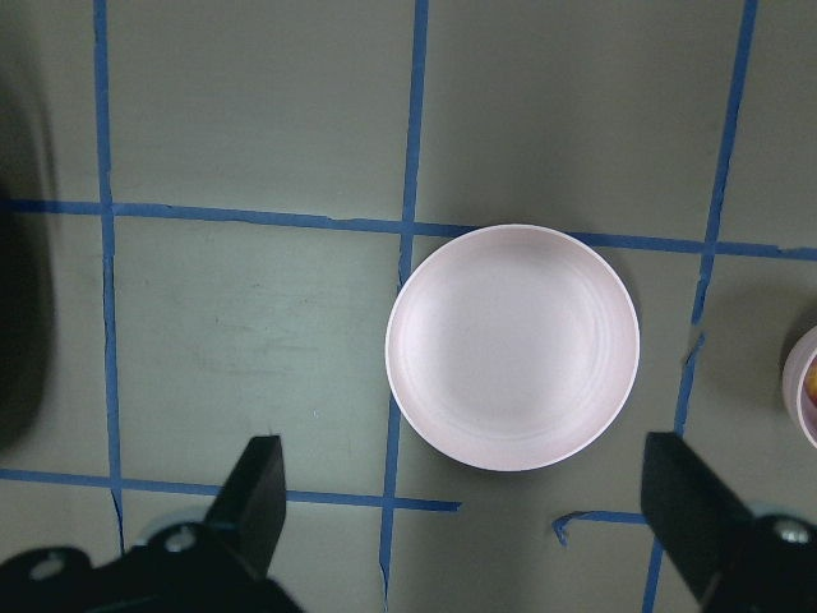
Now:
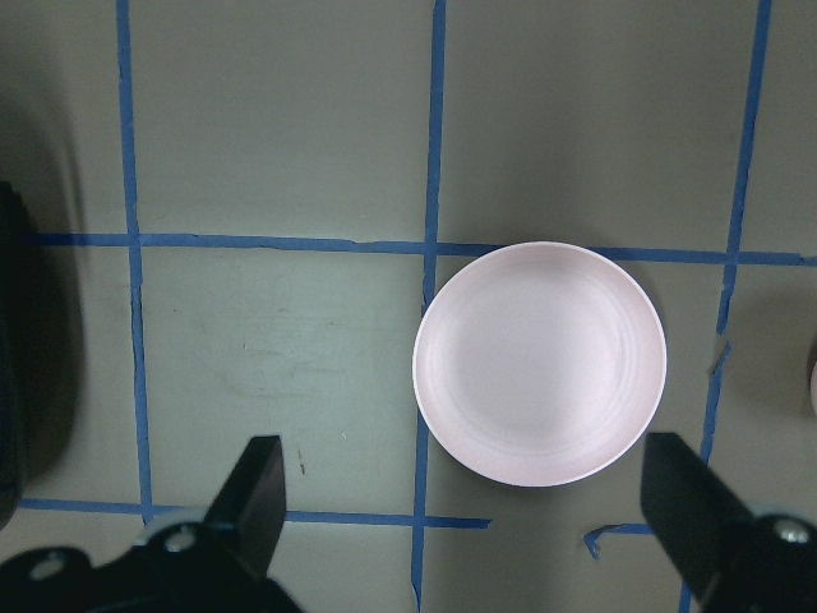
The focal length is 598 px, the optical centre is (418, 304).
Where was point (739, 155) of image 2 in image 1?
[721, 144]
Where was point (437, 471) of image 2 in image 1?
[408, 453]
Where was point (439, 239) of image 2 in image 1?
[417, 219]
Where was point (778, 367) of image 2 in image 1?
[751, 359]
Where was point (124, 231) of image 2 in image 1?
[97, 200]
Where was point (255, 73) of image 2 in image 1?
[234, 43]
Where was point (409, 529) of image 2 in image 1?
[378, 510]
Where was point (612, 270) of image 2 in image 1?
[589, 255]
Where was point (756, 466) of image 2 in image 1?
[726, 457]
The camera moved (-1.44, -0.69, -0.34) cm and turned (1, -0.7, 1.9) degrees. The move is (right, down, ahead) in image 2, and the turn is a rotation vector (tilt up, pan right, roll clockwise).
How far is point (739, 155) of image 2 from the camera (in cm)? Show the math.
Same point in image 1: (721, 144)
Lens distortion: small
With the camera's turn undone = (721, 144) rotated by (-1, 0.7, -1.9) degrees = (723, 144)
Parallax in x = 723 - 739 = -16 px
Pixels from centre = 723 - 418 = 305 px
Depth = (focal length * move right - pixels from centre * move ahead) / parallax = (598 * (-1.44) - 305 * (-0.34)) / (-16) = (-861.12 - (-103.7)) / (-16) = -757.42 / (-16) = 47.3 cm
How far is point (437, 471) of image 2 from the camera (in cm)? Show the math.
Same point in image 1: (408, 453)
Lens distortion: small
With the camera's turn undone = (408, 453) rotated by (-1, 0.7, -1.9) degrees = (420, 464)
Parallax in x = 420 - 437 = -17 px
Pixels from centre = 420 - 418 = 2 px
Depth = (focal length * move right - pixels from centre * move ahead) / parallax = (598 * (-1.44) - 2 * (-0.34)) / (-17) = (-861.12 - (-0.68)) / (-17) = -860.44 / (-17) = 50.6 cm
